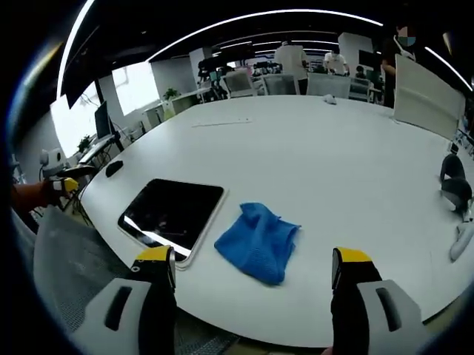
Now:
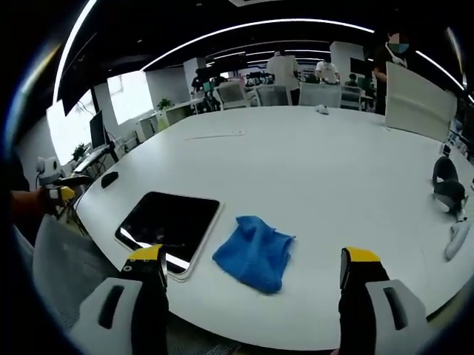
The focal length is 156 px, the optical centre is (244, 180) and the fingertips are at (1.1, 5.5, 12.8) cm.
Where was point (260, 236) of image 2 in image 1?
[264, 224]
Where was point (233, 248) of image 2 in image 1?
[236, 235]
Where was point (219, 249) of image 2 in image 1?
[222, 237]
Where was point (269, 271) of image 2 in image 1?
[272, 261]
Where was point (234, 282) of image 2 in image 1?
[236, 271]
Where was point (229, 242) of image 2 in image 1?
[233, 229]
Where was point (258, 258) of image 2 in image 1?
[261, 247]
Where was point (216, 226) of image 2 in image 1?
[219, 213]
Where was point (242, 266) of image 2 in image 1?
[245, 255]
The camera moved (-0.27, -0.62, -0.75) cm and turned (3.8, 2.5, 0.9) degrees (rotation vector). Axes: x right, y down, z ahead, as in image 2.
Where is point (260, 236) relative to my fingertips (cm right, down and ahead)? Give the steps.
In image 1: (264, 224)
Lens distortion: small
Corrected for the turn = (264, 224) rotated by (-3.8, -2.5, -0.9) degrees = (258, 235)
Parallax in x = 258 - 260 = -2 px, too small to triangulate
Estimated depth ≈ 19.5 cm
Right of the camera ≈ 2.0 cm
Down from the camera ≈ 7.4 cm
From the fingertips = (right, down, depth) - fingertips = (2.0, 7.4, 19.5) - (1.1, 5.5, 12.8) = (0.9, 1.9, 6.7) cm
Would the fingertips close on that exact spot? no
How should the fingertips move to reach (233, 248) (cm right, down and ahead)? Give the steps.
In image 1: (236, 235)
Lens distortion: small
Corrected for the turn = (236, 235) rotated by (-3.8, -2.5, -0.9) degrees = (230, 247)
Parallax in x = 230 - 233 = -3 px, too small to triangulate
Estimated depth ≈ 19.4 cm
Right of the camera ≈ -1.5 cm
Down from the camera ≈ 9.1 cm
From the fingertips = (right, down, depth) - fingertips = (-1.5, 9.1, 19.4) - (1.1, 5.5, 12.8) = (-2.6, 3.6, 6.6) cm
Would the fingertips close on that exact spot? no
